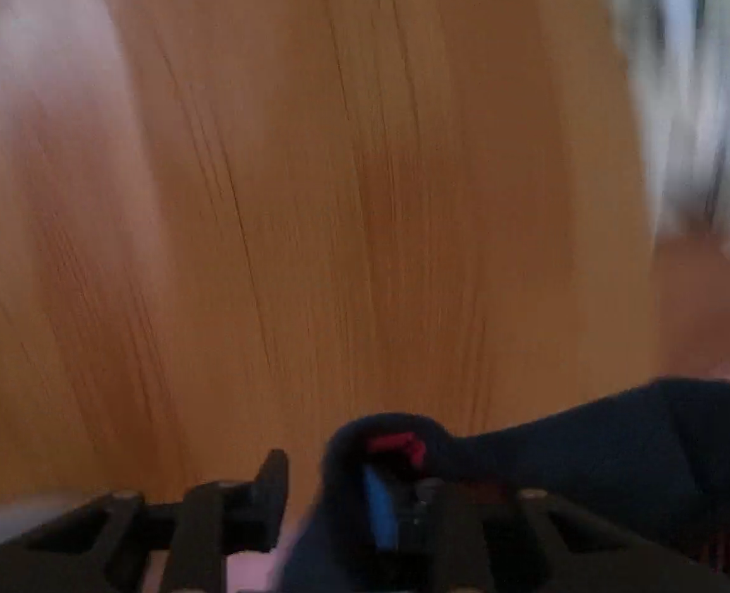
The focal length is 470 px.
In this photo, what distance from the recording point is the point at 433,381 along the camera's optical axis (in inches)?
15.00

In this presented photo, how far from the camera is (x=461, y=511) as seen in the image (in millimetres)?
83

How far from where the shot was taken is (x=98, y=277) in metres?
0.34

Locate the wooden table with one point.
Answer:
[284,203]

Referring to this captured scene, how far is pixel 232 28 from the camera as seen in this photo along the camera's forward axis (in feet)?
1.03

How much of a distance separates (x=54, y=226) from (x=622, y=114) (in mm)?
493

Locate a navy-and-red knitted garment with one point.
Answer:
(600, 430)

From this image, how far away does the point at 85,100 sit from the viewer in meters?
0.31

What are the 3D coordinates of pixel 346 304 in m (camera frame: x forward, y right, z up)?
(0.364, -0.015, -0.006)

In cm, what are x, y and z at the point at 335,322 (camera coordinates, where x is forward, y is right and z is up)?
(36.6, -2.3, -2.0)

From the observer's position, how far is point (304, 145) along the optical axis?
0.34 meters

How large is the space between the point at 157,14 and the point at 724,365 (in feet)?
2.06

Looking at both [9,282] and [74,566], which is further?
[9,282]

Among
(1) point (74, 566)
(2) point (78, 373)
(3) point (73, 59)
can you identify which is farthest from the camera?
(2) point (78, 373)

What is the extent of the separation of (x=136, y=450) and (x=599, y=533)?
404 millimetres

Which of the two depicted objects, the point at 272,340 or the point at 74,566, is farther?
the point at 272,340

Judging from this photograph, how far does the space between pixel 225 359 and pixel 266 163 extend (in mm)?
157

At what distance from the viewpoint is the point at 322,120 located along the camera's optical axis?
1.098 ft

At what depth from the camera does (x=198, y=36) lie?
0.31 meters
